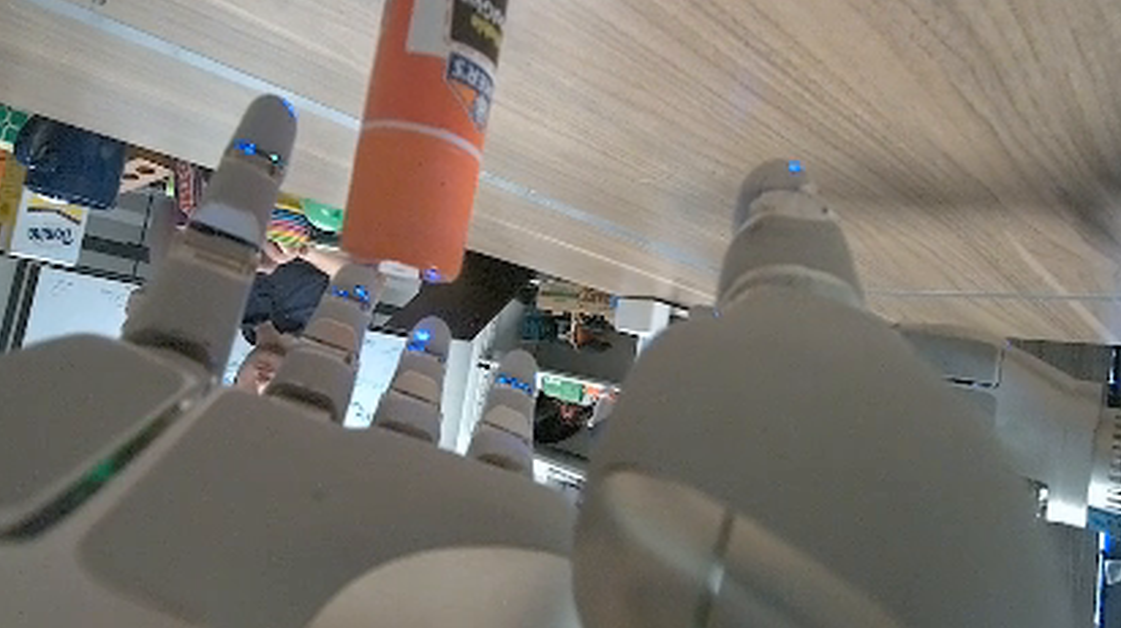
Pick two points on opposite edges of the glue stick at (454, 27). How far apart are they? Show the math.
Real size ≈ 2.6 cm
Edge pixels: (382, 14), (503, 36)
Size in the image = √((503 - 382)² + (36 - 14)²) = 123 px
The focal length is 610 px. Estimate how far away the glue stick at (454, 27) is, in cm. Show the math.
Distance = focal length × real size / size in the image = 610 × 2.6 / 123 = 12.9 cm
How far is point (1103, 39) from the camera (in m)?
0.179
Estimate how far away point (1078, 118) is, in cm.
22.1
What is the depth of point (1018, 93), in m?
0.213
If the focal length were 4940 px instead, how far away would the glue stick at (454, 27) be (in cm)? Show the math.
Distance = focal length × real size / size in the image = 4940 × 2.6 / 123 = 104.4 cm
